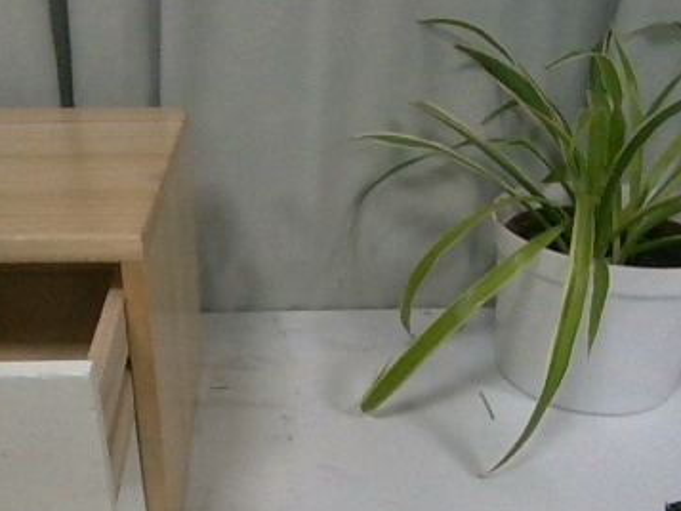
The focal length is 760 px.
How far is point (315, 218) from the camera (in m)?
0.662
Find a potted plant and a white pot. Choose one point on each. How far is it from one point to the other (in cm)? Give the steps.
Potted plant: pixel (605, 214), depth ~ 53.7 cm
White pot: pixel (657, 311), depth ~ 51.2 cm
Difference across the image ~ 7.5 cm
Depth difference = 53.7 - 51.2 = 2.5 cm
Distance = sqrt(difference across the image**2 + depth difference**2) = sqrt(7.5**2 + 2.5**2) = 7.9 cm
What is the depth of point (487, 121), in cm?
61.1
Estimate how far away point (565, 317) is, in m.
0.473
